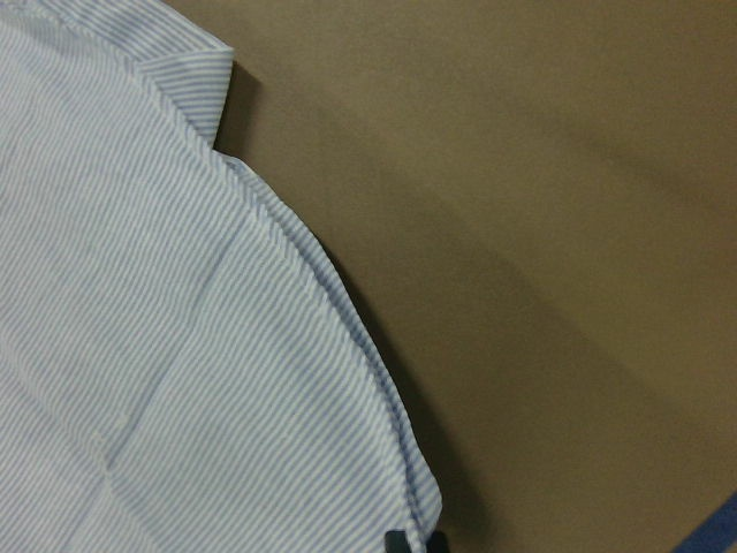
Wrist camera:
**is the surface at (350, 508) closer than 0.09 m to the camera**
no

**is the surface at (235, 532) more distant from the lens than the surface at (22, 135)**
no

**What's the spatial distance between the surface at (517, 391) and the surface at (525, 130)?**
approx. 0.084 m

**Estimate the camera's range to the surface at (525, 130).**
approx. 0.171 m

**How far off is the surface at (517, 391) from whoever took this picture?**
approx. 0.173 m

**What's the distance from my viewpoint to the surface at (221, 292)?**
approx. 0.183 m

